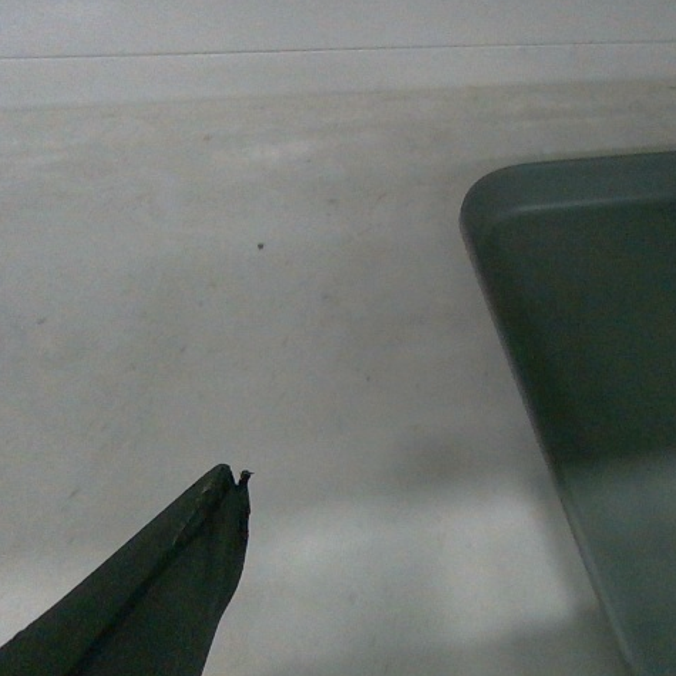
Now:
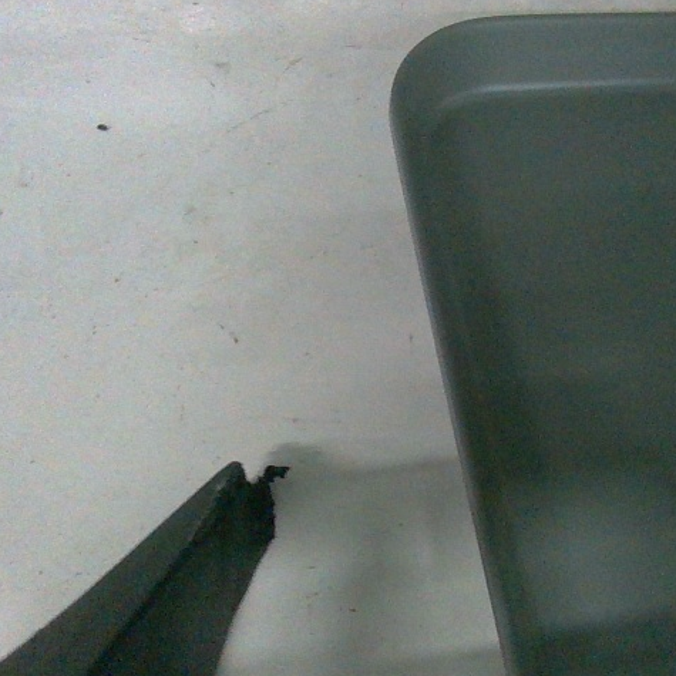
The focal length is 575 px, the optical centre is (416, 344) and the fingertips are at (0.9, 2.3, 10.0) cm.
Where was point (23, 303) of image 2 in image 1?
[225, 360]
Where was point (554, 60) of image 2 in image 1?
[563, 188]
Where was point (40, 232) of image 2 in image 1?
[228, 315]
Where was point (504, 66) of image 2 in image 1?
[532, 193]
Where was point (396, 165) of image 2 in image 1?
[467, 257]
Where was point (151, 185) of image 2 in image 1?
[298, 281]
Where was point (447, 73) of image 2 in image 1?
[495, 199]
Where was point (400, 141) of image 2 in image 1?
[469, 241]
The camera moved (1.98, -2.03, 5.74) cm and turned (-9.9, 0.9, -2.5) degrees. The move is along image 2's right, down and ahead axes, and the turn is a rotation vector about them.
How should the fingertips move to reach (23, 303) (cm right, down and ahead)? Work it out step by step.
Match in image 1: (225, 360)
Lens distortion: small
Without the rotation = (225, 360) rotated by (9.9, -0.9, 2.5) degrees = (214, 251)
Shift in x = 214 - 23 = 191 px
Pixels from centre = 214 - 416 = -202 px
Depth = (focal length * move right - pixels from centre * move ahead) / shift = (575 * 1.98 - (-202) * 5.74) / 191 = (1138.5 - (-1159.48)) / 191 = 2297.98 / 191 = 12.0 cm
Right of the camera = (x - centre x) * depth / focal length = (23 - 416) * 12.0 / 575 = -8.2 cm
Down from the camera = (y - centre y) * depth / focal length = (303 - 344) * 12.0 / 575 = -0.9 cm
From the fingertips = (right, down, depth) - fingertips = (-8.2, -0.9, 12.0) - (0.9, 2.3, 10.0) = (-9.1, -3.2, 2.0) cm
Between the fingers? no
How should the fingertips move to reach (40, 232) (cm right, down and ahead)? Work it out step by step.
Match in image 1: (228, 315)
Lens distortion: small
Without the rotation = (228, 315) rotated by (9.9, -0.9, 2.5) degrees = (217, 204)
Shift in x = 217 - 40 = 177 px
Pixels from centre = 217 - 416 = -199 px
Depth = (focal length * move right - pixels from centre * move ahead) / shift = (575 * 1.98 - (-199) * 5.74) / 177 = (1138.5 - (-1142.26)) / 177 = 2280.76 / 177 = 12.9 cm
Right of the camera = (x - centre x) * depth / focal length = (40 - 416) * 12.9 / 575 = -8.4 cm
Down from the camera = (y - centre y) * depth / focal length = (232 - 344) * 12.9 / 575 = -2.5 cm
From the fingertips = (right, down, depth) - fingertips = (-8.4, -2.5, 12.9) - (0.9, 2.3, 10.0) = (-9.3, -4.8, 2.9) cm
Between the fingers? no
